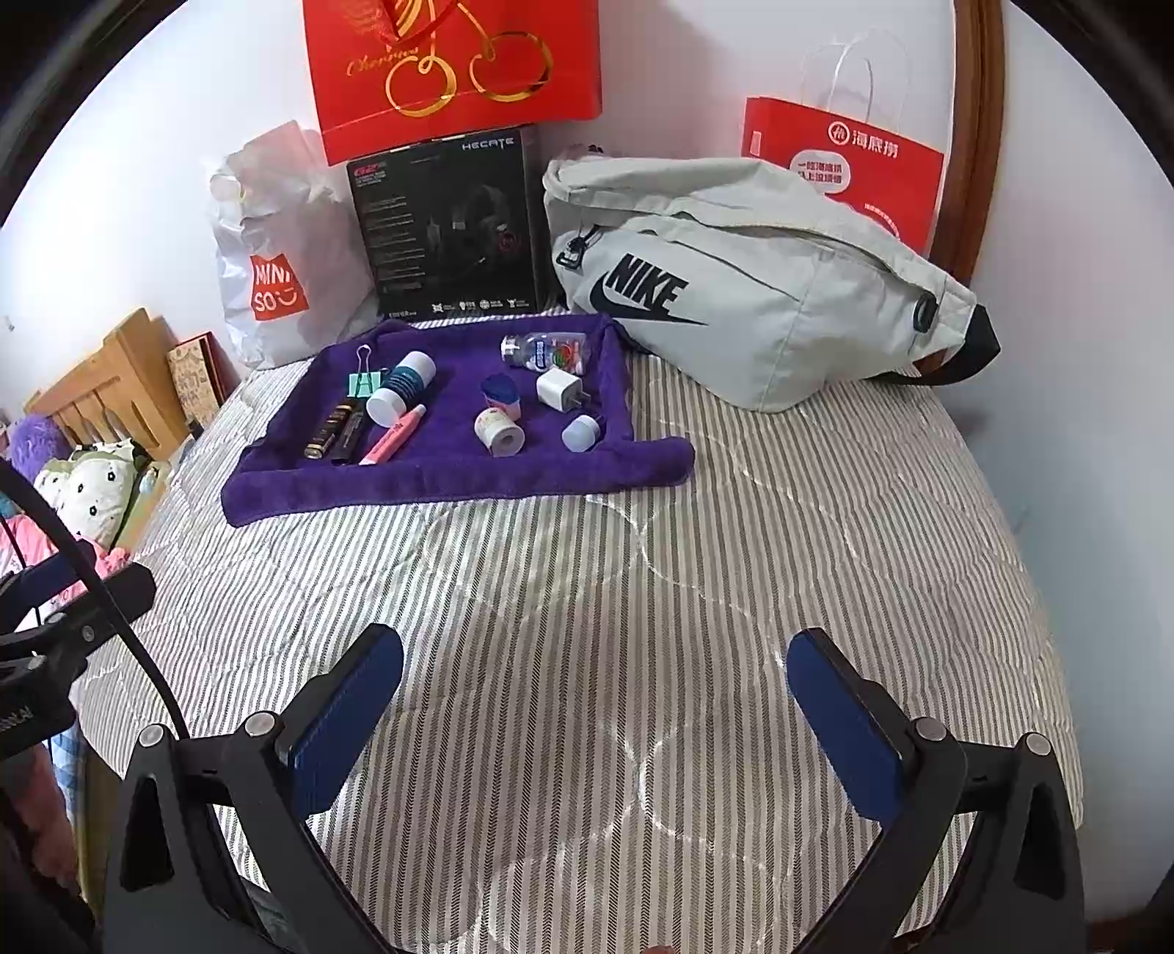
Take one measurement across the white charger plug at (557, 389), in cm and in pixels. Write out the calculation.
True size ~ 4.0 cm
Edge pixels: (537, 380), (581, 400)
Size in pixels = sqrt((581 - 537)**2 + (400 - 380)**2) = 48 px
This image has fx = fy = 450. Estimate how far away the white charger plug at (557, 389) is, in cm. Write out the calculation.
Depth = focal length * true size / size in pixels = 450 * 4.0 / 48 = 37.5 cm
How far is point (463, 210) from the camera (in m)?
0.408
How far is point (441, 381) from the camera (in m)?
0.417
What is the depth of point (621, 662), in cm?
24.3
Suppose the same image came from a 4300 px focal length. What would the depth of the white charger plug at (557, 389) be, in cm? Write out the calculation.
Depth = focal length * true size / size in pixels = 4300 * 4.0 / 48 = 358.3 cm
